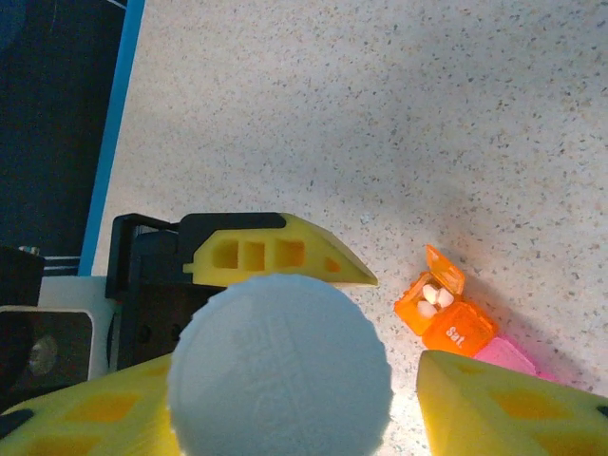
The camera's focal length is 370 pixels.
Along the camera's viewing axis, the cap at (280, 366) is 6.4 centimetres out.
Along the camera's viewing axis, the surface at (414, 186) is 27.7 centimetres out.
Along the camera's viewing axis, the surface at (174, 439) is 7.1 centimetres out.
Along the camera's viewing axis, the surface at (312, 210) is 33.5 centimetres out.
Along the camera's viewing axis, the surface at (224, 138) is 41.5 centimetres out.
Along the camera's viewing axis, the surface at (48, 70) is 54.7 centimetres out.
